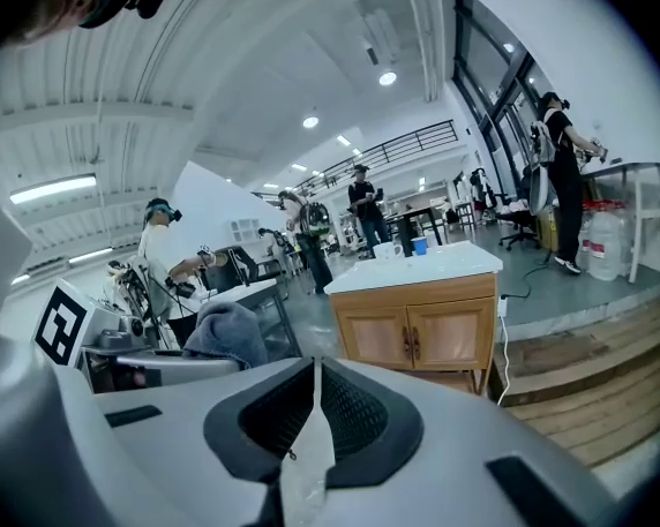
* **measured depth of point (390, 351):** 0.61 metres.
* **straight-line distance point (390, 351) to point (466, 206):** 5.39 metres.
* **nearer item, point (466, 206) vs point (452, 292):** Point (452, 292).
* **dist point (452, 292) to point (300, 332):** 1.47 metres.
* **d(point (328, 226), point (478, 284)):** 1.88 metres.
